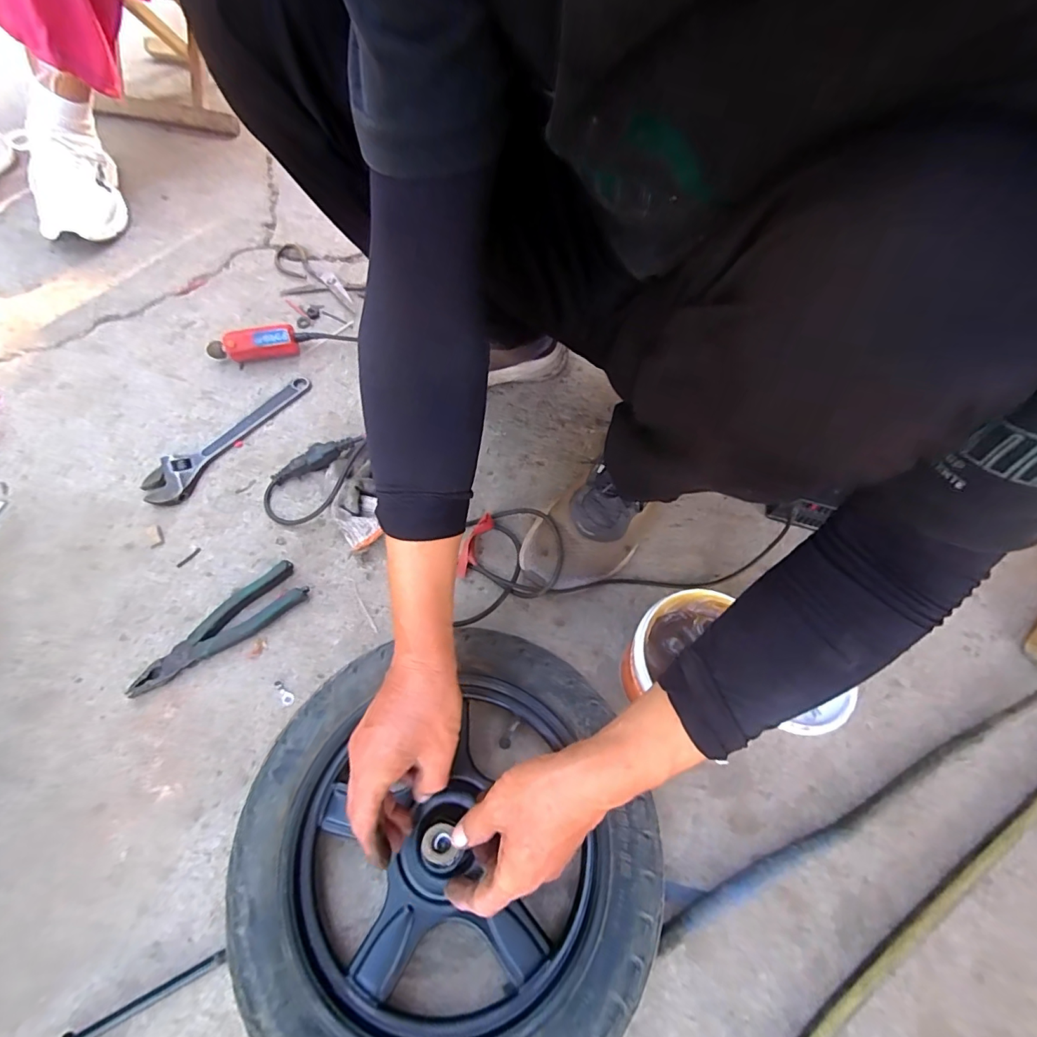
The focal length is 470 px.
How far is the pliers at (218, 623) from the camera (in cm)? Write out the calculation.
Edge pixels: (126, 690), (289, 577)
Real size parallel to the image plane: about 21.5 cm
Apparent size = sqrt((289 - 126)^2 + (690 - 577)^2) = 198 px
Distance from the camera = focal length * real size / apparent size = 470 * 21.5 / 198 = 51.0 cm
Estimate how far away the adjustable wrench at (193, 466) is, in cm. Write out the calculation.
Edge pixels: (152, 505), (297, 378)
Real size parallel to the image plane: about 25.6 cm
Apparent size = sqrt((297 - 152)^2 + (505 - 378)^2) = 193 px
Distance from the camera = focal length * real size / apparent size = 470 * 25.6 / 193 = 62.3 cm
